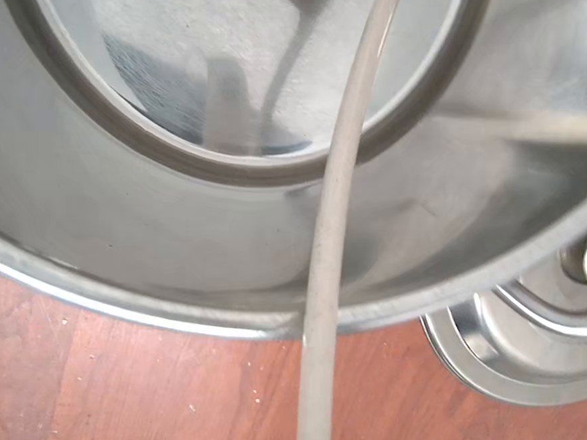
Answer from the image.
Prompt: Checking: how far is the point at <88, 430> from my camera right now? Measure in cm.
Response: ~31.3 cm

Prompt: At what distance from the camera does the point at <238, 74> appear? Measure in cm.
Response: ~25.5 cm

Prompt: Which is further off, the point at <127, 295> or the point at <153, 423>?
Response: the point at <153, 423>

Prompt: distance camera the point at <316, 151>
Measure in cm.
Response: ~26.9 cm

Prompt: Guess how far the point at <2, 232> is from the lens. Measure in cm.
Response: ~10.6 cm

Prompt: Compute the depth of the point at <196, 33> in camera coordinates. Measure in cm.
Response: ~24.8 cm

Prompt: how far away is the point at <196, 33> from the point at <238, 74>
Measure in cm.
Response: ~2.8 cm

